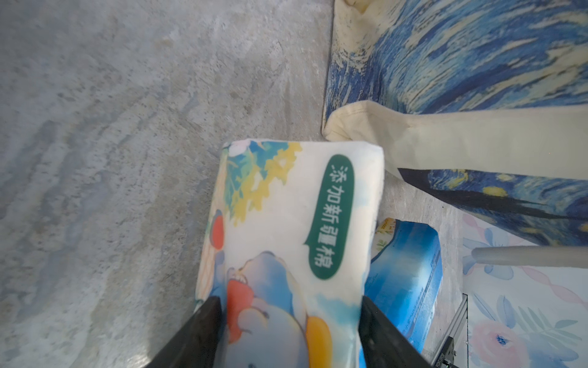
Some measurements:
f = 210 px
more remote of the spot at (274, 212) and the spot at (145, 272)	the spot at (145, 272)
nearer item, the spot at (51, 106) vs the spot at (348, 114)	the spot at (51, 106)
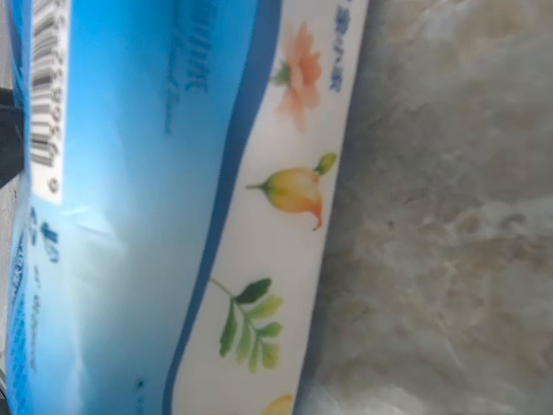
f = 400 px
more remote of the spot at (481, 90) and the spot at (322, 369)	the spot at (322, 369)
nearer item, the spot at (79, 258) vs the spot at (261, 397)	the spot at (79, 258)
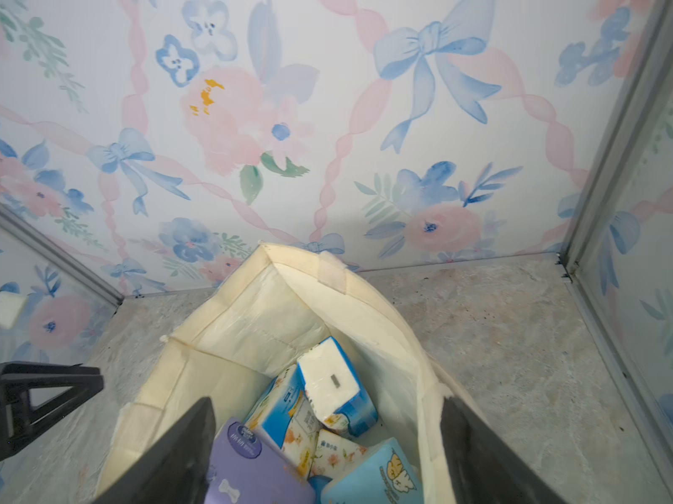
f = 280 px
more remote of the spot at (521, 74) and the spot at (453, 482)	the spot at (521, 74)
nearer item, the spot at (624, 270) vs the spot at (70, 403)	the spot at (70, 403)
